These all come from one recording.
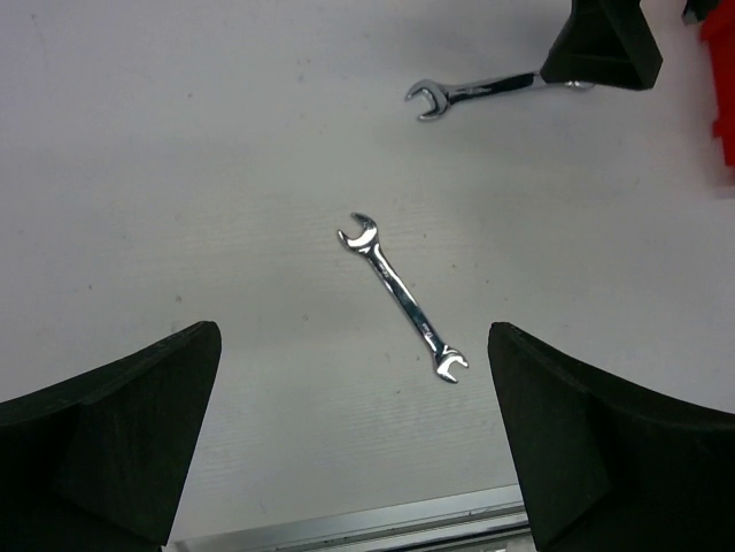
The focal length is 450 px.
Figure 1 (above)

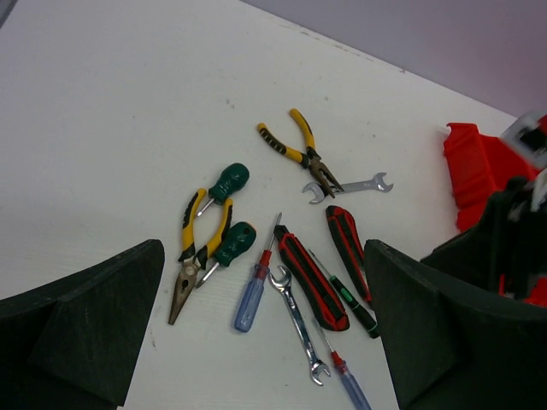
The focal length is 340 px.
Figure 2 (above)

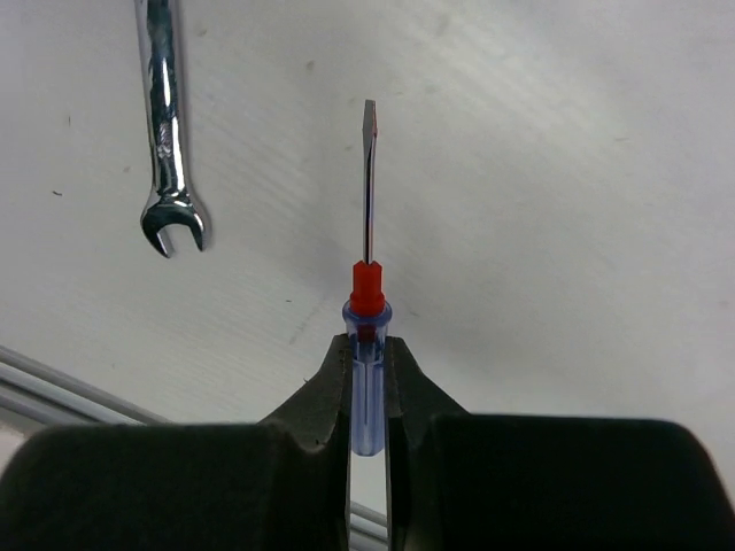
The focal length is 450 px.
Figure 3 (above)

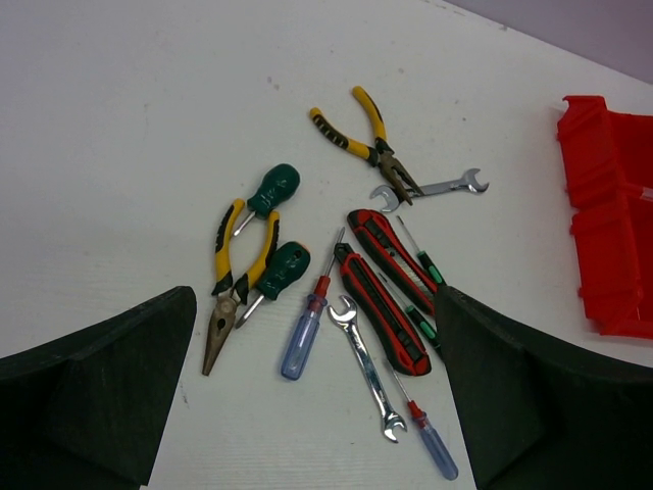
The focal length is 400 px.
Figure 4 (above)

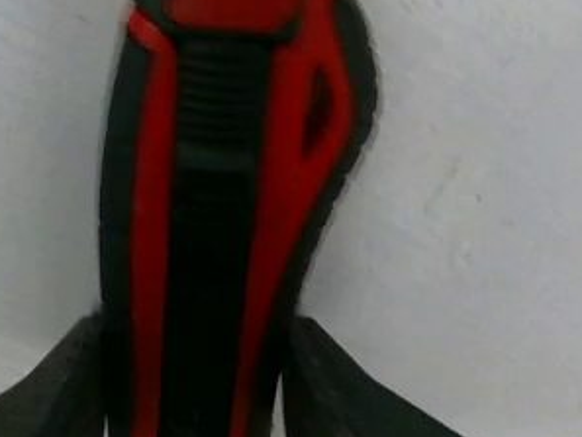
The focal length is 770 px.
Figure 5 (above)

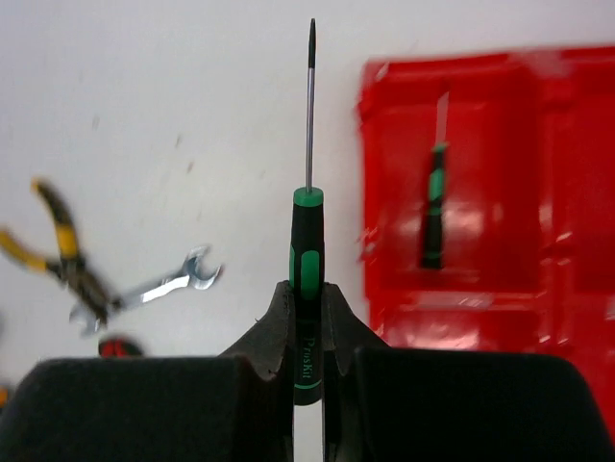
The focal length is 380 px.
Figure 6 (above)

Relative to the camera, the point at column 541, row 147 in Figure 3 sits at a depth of 0.16 m.
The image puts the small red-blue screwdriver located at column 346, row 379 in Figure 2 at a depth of 0.40 m.
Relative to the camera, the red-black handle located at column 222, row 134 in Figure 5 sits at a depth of 0.11 m.
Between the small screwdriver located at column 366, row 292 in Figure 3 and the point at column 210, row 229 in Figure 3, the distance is 0.07 m.
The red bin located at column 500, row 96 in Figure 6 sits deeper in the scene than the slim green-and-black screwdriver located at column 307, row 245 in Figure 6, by 0.16 m.
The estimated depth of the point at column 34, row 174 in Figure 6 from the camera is 0.38 m.
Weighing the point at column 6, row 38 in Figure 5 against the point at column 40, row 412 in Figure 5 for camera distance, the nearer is the point at column 40, row 412 in Figure 5.
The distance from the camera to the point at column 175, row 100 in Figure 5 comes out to 0.11 m.
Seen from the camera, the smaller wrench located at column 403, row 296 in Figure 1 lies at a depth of 0.34 m.
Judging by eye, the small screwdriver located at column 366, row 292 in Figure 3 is 0.14 m from the camera.
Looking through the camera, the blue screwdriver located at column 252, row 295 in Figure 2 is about 0.39 m away.
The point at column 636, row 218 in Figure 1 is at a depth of 0.37 m.
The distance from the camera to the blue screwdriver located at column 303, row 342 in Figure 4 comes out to 0.37 m.
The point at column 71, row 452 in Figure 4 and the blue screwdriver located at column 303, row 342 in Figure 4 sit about 0.29 m from each other.
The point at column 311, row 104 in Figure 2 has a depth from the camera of 0.56 m.
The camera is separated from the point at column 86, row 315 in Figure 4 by 0.33 m.
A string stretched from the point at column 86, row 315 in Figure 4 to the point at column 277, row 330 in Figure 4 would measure 0.16 m.
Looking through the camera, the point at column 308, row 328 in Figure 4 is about 0.37 m away.
